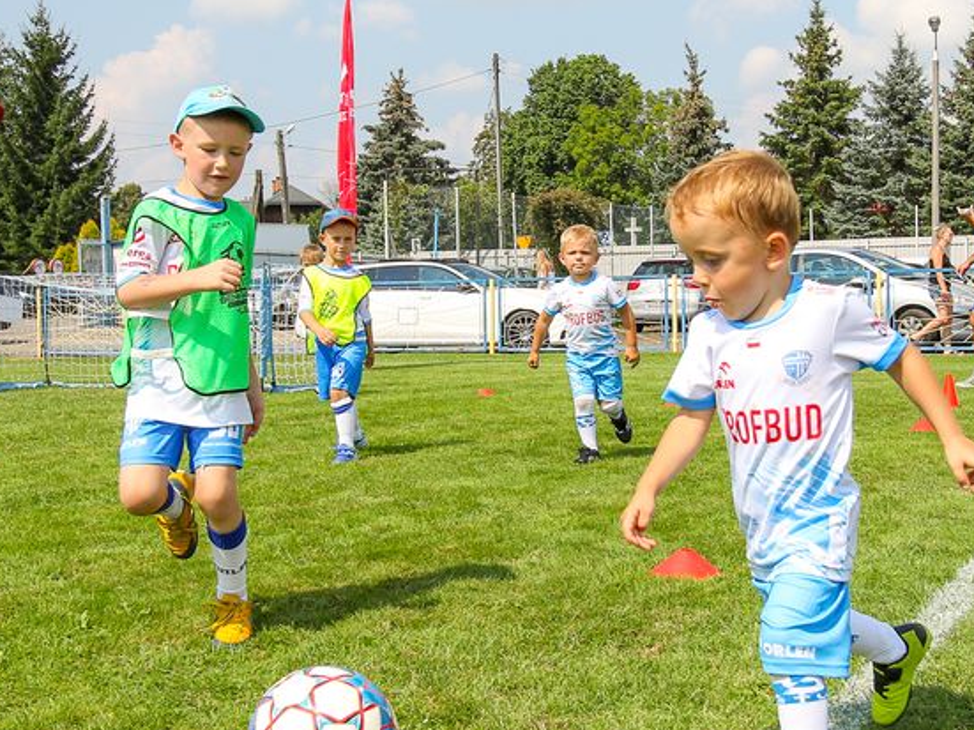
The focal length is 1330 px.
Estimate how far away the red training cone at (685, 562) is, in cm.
627.0
